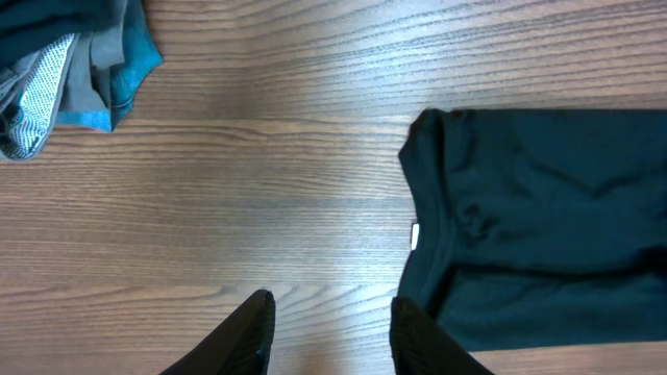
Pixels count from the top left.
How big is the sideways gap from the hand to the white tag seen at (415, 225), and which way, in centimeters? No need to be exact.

Right 8 centimeters

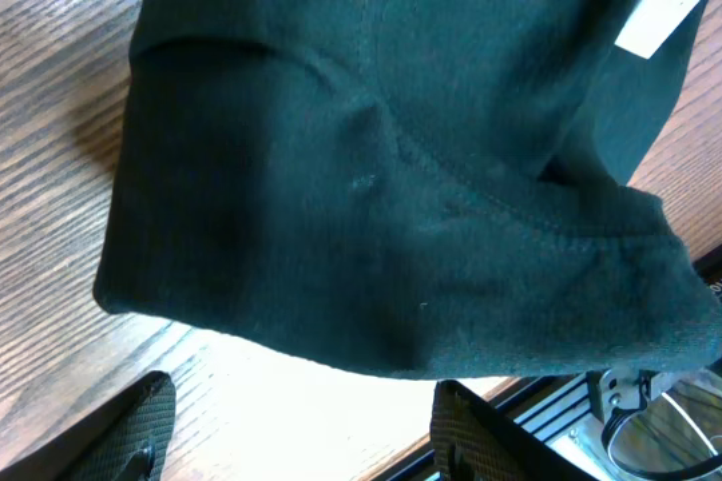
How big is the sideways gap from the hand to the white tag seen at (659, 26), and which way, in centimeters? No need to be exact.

Right 11 centimeters

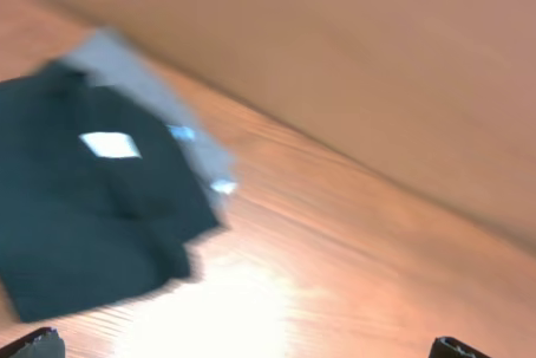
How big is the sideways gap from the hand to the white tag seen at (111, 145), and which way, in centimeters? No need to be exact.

Left 12 centimeters

